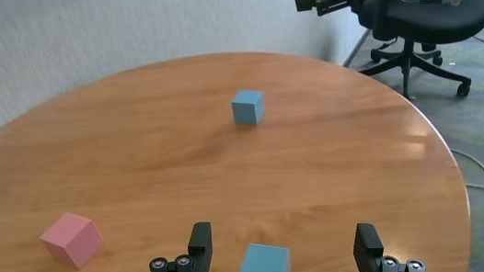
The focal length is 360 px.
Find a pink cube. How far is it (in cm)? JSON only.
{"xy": [72, 240], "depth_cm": 29.0}
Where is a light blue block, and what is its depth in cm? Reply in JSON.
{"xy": [247, 102], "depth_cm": 43.3}
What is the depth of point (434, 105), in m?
1.75
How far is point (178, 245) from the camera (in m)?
0.31
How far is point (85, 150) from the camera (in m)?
0.44
